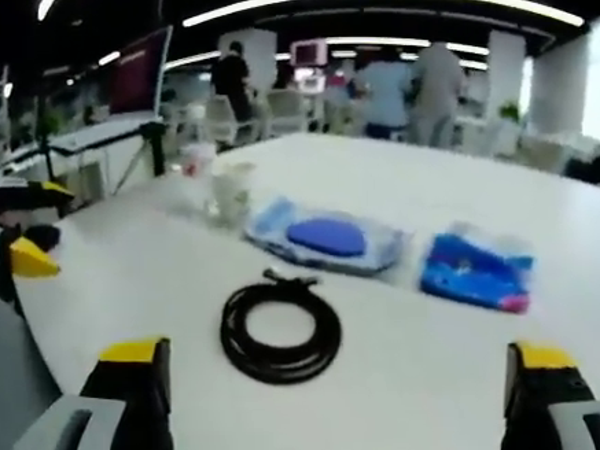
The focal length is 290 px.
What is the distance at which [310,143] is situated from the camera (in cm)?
102.6

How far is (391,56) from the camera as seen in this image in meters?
2.483

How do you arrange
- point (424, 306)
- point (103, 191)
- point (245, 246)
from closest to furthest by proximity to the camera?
point (424, 306), point (245, 246), point (103, 191)

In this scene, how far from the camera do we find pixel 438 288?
0.276m

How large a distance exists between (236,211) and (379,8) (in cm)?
536.8

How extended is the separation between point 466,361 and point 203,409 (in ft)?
0.697

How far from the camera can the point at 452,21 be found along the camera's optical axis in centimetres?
398.6

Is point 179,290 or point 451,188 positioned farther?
point 451,188

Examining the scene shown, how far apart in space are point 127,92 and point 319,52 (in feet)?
10.083

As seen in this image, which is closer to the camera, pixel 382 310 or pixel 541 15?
pixel 382 310

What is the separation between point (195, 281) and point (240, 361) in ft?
0.430

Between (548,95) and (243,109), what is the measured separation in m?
5.222

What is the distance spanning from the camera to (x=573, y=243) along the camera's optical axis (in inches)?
13.54

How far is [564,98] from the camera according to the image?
9.438 feet

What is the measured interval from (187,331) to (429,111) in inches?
108.69

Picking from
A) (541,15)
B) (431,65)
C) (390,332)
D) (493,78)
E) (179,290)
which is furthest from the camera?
(493,78)

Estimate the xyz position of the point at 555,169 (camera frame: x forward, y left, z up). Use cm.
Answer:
(211.0, -261.7, 56.7)

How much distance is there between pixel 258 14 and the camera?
4.596m

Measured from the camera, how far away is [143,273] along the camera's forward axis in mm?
323

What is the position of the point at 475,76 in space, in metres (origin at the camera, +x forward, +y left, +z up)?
(4.292, -3.292, 2.872)

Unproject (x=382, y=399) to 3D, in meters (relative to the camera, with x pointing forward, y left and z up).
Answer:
(0.179, -0.057, -0.129)

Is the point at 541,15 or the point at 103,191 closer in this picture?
the point at 103,191

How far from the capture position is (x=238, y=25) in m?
4.627
